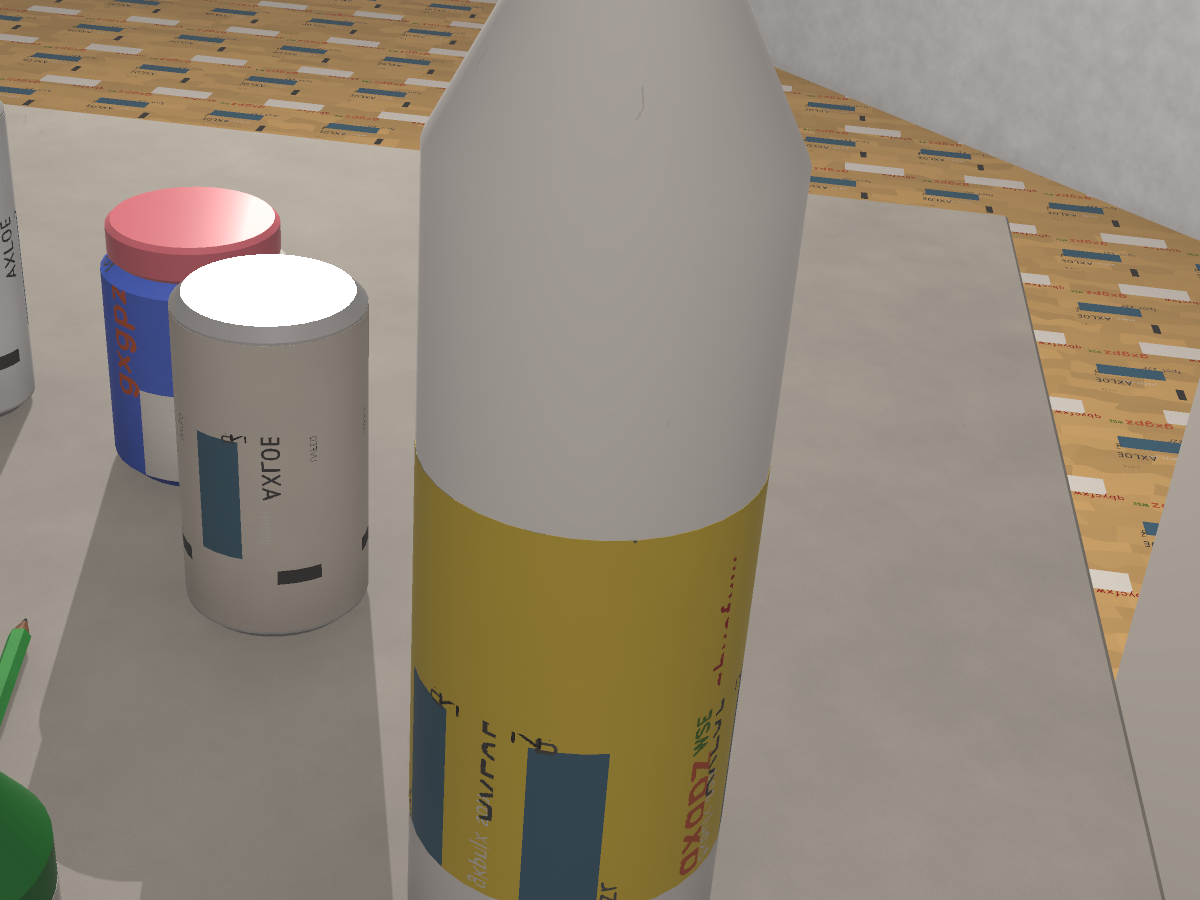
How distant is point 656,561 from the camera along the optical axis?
0.382 m

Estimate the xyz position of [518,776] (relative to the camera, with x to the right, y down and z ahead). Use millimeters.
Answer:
(-20, 81, 413)

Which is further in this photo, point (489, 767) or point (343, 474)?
point (343, 474)

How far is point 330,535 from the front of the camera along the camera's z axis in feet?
1.894

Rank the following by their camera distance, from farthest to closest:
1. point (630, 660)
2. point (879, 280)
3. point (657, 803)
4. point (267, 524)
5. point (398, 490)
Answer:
point (879, 280) → point (398, 490) → point (267, 524) → point (657, 803) → point (630, 660)

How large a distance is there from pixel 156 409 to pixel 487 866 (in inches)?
11.48

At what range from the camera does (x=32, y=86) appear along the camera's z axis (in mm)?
3906

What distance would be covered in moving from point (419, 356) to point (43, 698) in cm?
24.2

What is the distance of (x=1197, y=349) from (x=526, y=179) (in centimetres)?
296.4

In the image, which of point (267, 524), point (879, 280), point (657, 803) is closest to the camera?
point (657, 803)

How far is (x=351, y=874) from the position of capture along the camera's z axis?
49.4 centimetres

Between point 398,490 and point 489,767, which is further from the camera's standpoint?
point 398,490

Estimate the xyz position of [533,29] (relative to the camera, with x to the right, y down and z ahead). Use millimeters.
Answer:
(-14, -86, 343)

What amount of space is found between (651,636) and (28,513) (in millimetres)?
350

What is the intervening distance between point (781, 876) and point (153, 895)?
186 millimetres

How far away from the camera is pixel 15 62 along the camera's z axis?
4051mm

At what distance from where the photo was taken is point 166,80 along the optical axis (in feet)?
13.163

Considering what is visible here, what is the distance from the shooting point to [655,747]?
1.350ft

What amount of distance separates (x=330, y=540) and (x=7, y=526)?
0.487 ft

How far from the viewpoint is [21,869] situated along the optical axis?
14.54 inches

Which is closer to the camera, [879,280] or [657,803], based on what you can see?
[657,803]

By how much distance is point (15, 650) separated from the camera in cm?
56.4

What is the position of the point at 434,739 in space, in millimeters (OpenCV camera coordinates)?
(-42, 74, 427)
